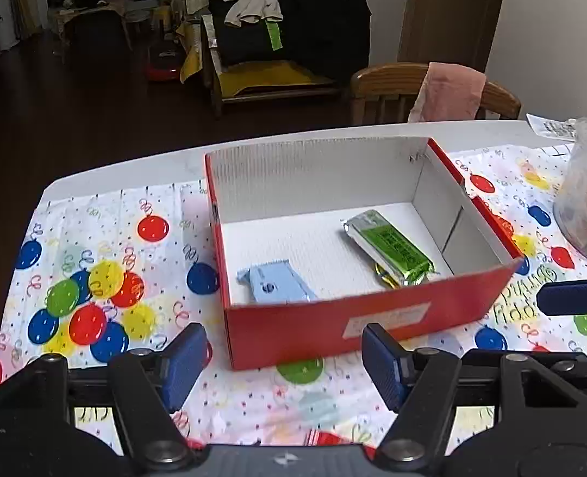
Input: What is the depth value of point (63, 79) (metres)?
Output: 2.56
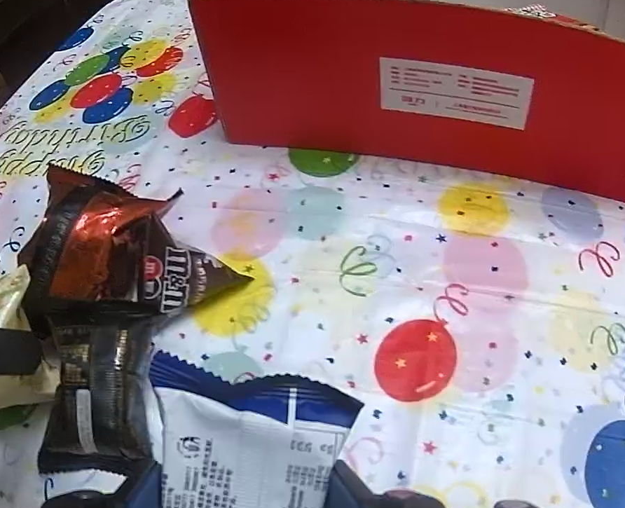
Input: What is the depth value of point (406, 92) (metres)?
Output: 0.27
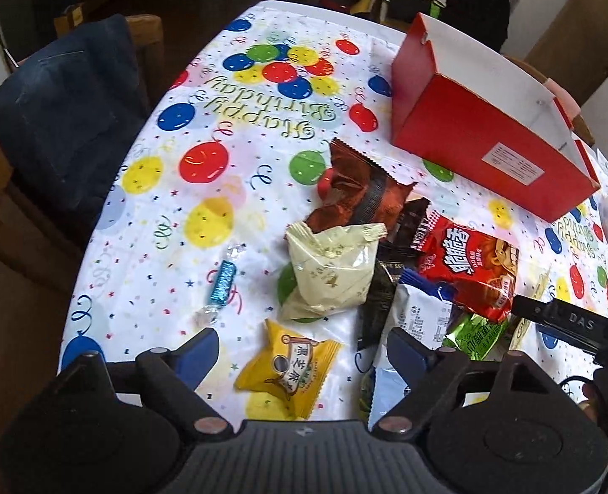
Input: What is the depth value of point (528, 336) (metres)?
Output: 0.27
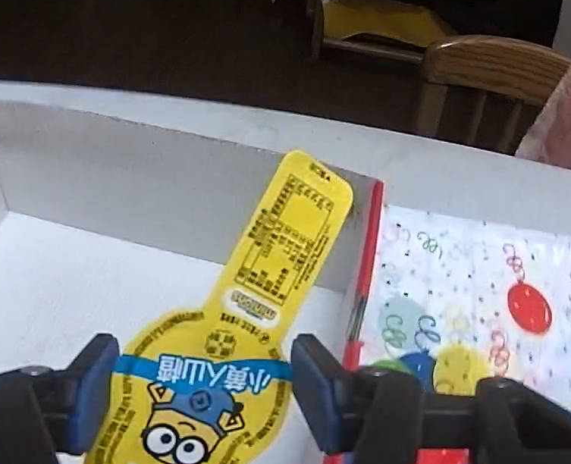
Input: What is the depth value of point (87, 273) (metres)?
Output: 0.39
